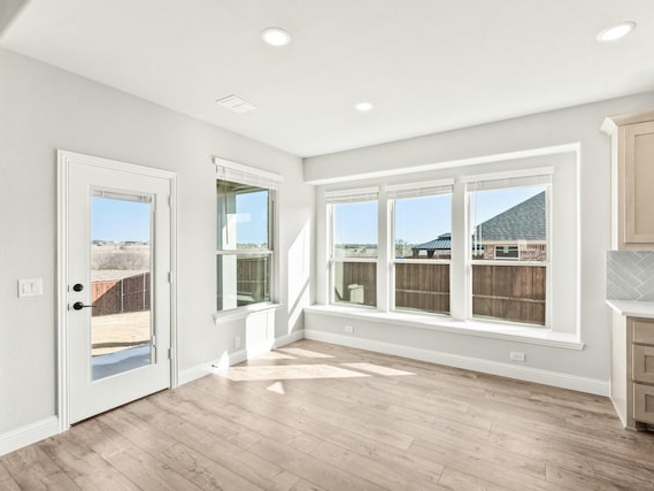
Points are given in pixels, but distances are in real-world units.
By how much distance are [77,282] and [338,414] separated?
236 cm

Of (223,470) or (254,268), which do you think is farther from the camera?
(254,268)

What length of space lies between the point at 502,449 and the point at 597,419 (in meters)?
1.03

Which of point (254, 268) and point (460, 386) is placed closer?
point (460, 386)

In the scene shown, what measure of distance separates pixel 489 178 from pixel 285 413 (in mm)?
3321

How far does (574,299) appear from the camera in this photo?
3.48 m

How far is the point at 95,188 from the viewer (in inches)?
111

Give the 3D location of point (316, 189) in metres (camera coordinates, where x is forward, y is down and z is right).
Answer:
(5.37, -0.90, -0.16)

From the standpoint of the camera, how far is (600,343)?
10.2 feet

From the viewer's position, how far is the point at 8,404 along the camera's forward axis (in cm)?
235

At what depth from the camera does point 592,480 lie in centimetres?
199

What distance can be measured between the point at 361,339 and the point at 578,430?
8.37ft

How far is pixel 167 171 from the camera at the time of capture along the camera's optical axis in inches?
130

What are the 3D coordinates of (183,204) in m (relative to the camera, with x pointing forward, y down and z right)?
(3.47, -0.42, -1.47)

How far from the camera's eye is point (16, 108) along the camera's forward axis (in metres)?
2.39

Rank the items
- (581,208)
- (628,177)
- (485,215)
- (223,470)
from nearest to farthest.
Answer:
1. (223,470)
2. (628,177)
3. (581,208)
4. (485,215)

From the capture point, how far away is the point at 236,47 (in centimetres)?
230

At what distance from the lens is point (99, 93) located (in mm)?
2822

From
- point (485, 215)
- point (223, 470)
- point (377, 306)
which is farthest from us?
point (377, 306)

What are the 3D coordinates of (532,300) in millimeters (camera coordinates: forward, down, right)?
(3754, 627, 2338)

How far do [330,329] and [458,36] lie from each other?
12.7 feet

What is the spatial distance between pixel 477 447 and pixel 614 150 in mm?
2752

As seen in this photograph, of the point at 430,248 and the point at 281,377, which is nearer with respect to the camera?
the point at 281,377
